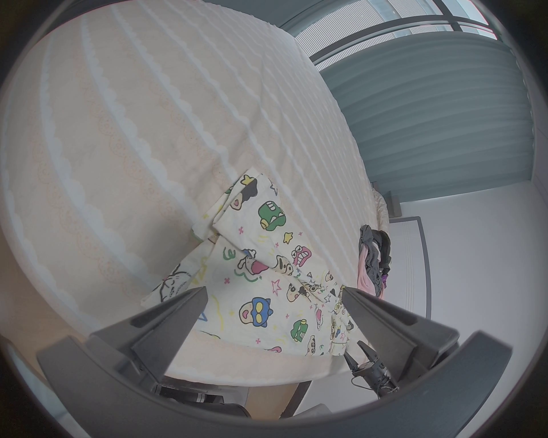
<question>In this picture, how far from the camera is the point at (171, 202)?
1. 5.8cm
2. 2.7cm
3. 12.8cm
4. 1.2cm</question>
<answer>3. 12.8cm</answer>
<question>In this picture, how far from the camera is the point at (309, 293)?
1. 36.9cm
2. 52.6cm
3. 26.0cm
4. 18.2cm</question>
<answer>3. 26.0cm</answer>
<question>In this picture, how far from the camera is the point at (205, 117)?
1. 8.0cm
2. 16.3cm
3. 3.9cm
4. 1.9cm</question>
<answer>2. 16.3cm</answer>
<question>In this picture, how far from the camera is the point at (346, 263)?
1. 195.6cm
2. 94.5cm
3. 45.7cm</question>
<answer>3. 45.7cm</answer>
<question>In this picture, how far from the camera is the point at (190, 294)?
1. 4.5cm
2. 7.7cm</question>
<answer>2. 7.7cm</answer>
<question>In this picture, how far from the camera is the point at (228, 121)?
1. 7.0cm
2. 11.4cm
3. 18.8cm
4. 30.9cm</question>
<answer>3. 18.8cm</answer>
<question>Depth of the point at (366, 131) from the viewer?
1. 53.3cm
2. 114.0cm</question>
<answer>2. 114.0cm</answer>
